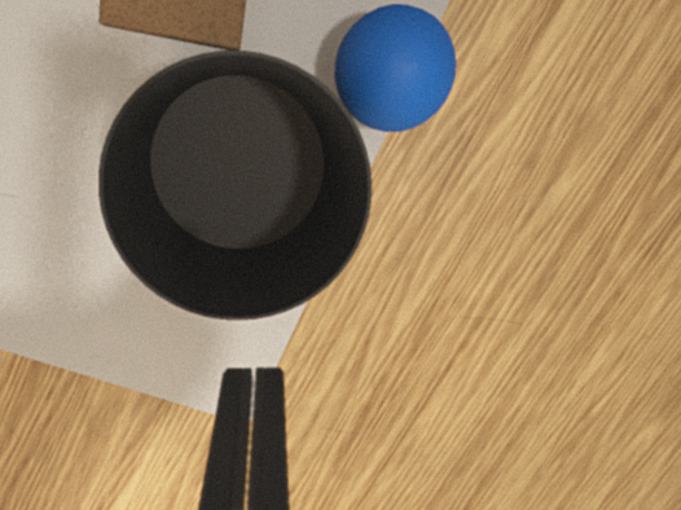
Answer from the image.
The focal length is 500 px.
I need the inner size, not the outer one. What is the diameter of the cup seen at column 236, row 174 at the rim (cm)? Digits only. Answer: 8.4
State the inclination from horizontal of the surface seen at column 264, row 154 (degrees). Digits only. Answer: 0
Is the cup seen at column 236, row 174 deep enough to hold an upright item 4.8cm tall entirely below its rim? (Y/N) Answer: Y
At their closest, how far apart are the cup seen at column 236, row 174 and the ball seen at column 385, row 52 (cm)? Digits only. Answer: 1.1
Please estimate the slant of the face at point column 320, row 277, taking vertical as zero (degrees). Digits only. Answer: 1
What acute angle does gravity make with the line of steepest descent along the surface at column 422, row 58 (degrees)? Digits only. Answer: 80
